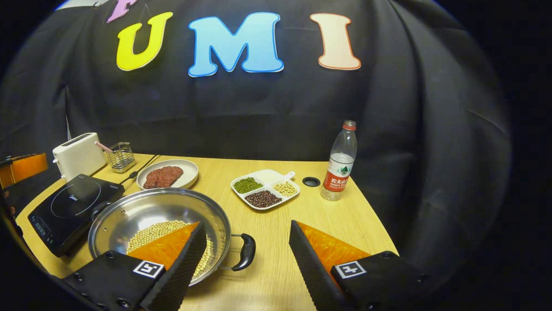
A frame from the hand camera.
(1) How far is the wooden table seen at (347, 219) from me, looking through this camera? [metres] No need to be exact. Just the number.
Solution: 0.37
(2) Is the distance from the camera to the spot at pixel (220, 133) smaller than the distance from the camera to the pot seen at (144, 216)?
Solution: No.
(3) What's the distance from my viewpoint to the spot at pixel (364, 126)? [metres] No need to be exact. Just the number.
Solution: 0.61
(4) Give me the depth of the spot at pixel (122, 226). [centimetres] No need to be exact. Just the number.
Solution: 22
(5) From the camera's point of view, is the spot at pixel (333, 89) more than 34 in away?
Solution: No.
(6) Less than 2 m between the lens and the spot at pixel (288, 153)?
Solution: Yes.
